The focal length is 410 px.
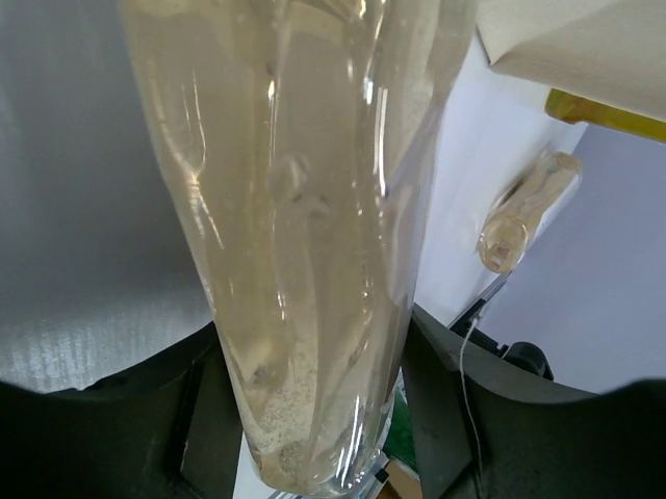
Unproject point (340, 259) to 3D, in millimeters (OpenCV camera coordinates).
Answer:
(1, 1, 96)

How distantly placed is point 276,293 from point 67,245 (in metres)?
0.050

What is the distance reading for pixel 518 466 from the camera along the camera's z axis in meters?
0.058

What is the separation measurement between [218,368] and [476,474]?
58mm

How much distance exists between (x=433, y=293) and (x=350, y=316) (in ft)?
1.080

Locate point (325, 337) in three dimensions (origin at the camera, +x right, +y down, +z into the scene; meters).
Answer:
(-0.002, 0.020, 0.099)

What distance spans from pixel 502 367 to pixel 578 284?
87.3 centimetres

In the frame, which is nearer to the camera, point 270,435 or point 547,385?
point 547,385

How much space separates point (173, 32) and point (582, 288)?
0.919m

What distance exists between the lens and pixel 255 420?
10.3 cm

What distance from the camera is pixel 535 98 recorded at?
12.82 inches

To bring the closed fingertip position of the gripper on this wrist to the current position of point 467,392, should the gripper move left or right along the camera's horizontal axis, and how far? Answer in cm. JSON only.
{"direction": "right", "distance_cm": 2.6}

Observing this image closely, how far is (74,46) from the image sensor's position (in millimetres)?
75

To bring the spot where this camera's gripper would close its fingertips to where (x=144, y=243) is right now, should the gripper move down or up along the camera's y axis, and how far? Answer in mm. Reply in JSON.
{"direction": "up", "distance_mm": 22}

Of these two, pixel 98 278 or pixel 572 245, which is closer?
pixel 98 278

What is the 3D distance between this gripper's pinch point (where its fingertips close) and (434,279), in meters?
0.254

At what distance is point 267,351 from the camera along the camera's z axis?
98mm

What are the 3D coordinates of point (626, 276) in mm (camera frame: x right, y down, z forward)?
(555, 43, 762)

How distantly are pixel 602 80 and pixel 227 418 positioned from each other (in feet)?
0.699

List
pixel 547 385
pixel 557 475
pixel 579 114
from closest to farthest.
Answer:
pixel 557 475 → pixel 547 385 → pixel 579 114

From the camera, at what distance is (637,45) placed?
163mm

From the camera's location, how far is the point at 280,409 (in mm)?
102

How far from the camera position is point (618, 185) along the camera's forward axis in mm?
723

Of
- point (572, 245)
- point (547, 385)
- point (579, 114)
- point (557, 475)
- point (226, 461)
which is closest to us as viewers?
point (557, 475)

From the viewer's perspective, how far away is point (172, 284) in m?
0.127

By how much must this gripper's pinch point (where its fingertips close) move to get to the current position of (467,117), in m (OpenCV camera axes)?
(0.081, -0.099, 0.090)

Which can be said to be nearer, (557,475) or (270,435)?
(557,475)
